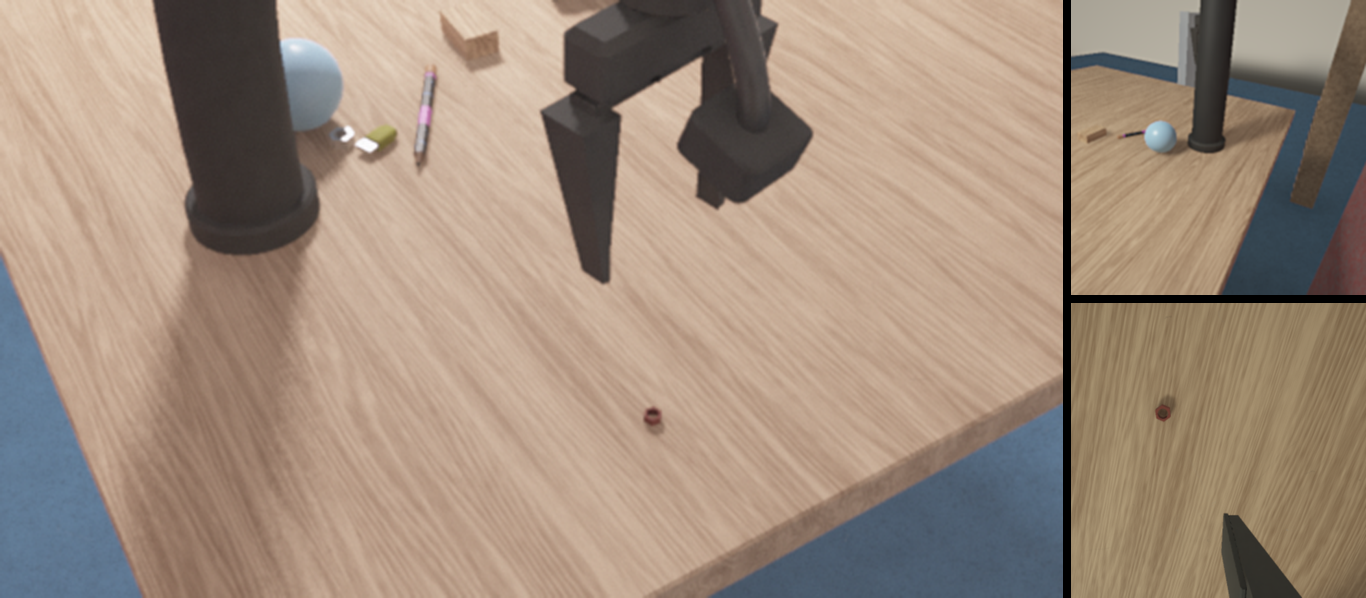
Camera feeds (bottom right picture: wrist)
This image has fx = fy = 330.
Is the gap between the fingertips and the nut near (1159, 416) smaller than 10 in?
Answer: yes
